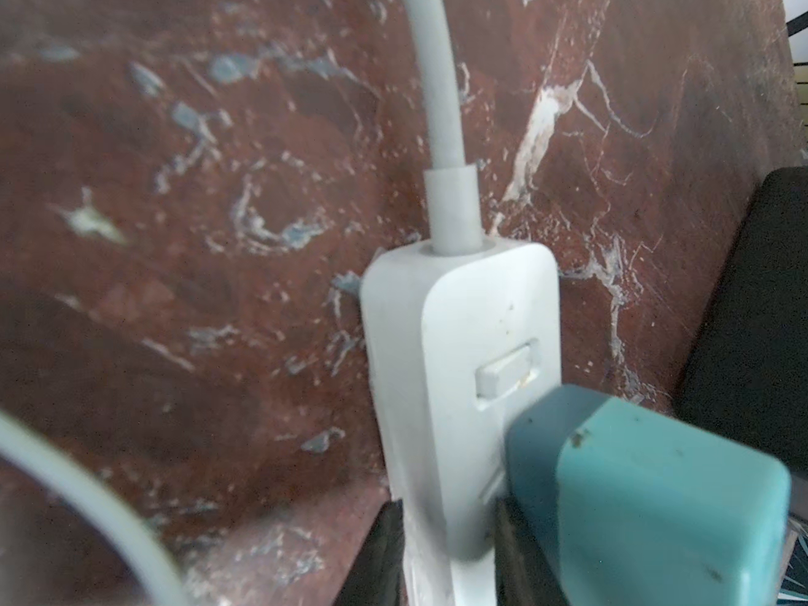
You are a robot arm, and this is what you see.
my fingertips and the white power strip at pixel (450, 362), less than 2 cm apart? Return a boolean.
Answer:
false
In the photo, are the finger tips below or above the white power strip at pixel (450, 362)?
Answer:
below
